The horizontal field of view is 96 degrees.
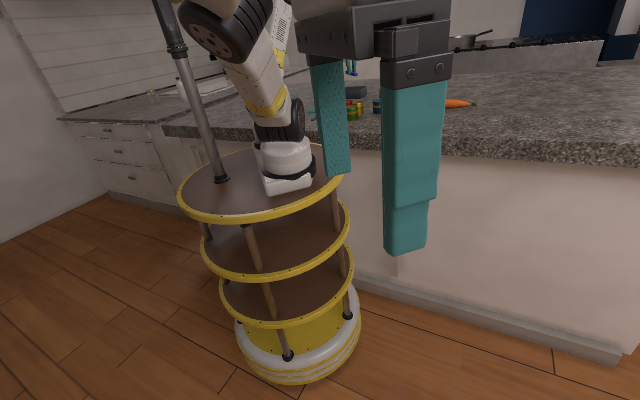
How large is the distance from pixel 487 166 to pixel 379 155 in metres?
0.396

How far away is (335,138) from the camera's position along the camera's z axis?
10.15 inches

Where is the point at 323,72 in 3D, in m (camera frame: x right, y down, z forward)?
(0.003, -0.101, 0.228)

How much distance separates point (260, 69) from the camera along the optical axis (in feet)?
1.645

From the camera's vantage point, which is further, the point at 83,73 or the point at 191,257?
the point at 83,73

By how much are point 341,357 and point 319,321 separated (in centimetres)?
16.8

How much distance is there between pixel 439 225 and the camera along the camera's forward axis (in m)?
1.240

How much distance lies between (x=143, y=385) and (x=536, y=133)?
6.177 feet

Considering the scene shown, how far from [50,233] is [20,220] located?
1.165ft

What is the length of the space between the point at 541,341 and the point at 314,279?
1022 millimetres

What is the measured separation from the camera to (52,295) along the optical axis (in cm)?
194.7

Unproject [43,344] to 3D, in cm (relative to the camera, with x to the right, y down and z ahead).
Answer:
(-153.9, 80.4, 160.9)

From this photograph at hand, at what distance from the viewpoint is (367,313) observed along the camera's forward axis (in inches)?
59.31

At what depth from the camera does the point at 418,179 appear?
0.144 meters

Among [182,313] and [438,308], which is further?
[182,313]

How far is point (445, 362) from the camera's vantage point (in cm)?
124.7

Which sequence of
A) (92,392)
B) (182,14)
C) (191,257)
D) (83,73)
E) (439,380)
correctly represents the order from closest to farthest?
(182,14) → (439,380) → (92,392) → (191,257) → (83,73)

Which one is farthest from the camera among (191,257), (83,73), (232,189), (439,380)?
(83,73)

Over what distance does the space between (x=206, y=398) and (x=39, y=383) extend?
89.5cm

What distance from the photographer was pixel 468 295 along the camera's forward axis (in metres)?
1.356

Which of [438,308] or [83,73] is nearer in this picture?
[438,308]

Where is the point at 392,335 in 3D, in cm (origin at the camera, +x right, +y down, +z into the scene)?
(34.7, 64.9, 138.4)

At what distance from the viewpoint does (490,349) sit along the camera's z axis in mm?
1269
